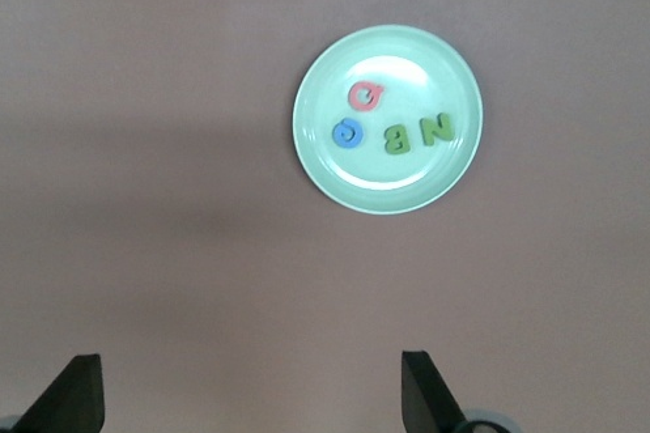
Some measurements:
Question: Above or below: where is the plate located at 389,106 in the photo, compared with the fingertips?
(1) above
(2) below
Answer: (1) above

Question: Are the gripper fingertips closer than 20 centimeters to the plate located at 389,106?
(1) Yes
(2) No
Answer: (2) No

